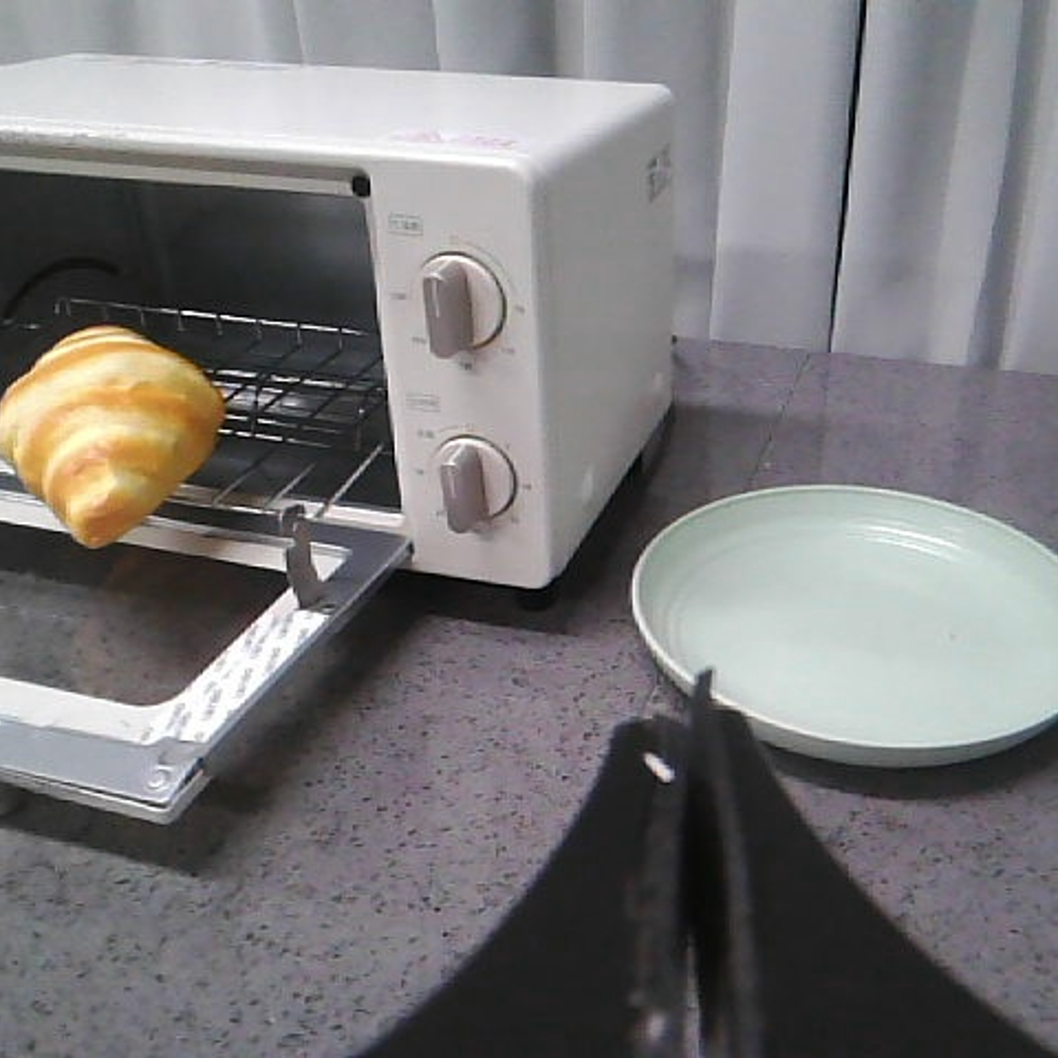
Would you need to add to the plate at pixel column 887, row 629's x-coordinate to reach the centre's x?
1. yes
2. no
2. no
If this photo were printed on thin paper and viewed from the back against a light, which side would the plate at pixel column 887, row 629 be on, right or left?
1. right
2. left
2. left
